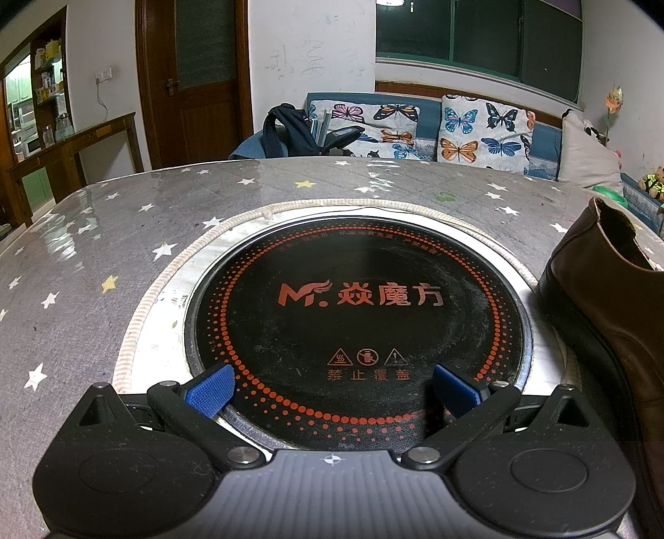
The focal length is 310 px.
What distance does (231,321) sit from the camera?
0.596 feet

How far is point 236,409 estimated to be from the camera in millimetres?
136

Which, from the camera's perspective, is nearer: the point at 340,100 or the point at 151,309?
the point at 151,309

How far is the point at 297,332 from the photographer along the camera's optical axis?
0.176m

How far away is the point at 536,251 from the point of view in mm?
244

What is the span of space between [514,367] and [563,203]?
0.370 meters

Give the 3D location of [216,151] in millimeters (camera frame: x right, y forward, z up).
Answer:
(-866, 2022, 1048)

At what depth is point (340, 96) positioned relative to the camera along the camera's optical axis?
149.4cm

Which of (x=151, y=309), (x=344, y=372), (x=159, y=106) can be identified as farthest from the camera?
(x=159, y=106)

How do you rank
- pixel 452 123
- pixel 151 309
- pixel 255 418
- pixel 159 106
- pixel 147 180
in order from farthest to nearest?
pixel 159 106 > pixel 452 123 > pixel 147 180 > pixel 151 309 > pixel 255 418

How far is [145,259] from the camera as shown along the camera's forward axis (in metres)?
0.235

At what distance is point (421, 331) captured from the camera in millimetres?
176

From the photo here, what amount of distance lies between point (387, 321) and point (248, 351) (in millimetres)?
83

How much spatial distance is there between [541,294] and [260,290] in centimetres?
19.8

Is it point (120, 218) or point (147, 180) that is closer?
point (120, 218)

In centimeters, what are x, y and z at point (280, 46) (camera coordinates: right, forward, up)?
(-31.3, 138.9, 147.3)

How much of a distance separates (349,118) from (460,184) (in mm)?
1338

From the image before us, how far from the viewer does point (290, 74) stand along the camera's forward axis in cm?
151.1

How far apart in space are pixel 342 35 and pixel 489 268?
1864mm

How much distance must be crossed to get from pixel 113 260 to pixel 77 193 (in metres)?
0.404

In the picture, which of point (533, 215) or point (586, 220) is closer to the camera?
point (586, 220)

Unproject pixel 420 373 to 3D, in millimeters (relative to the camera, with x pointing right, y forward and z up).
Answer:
(46, 153, -43)

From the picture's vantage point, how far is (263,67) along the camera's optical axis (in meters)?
1.481
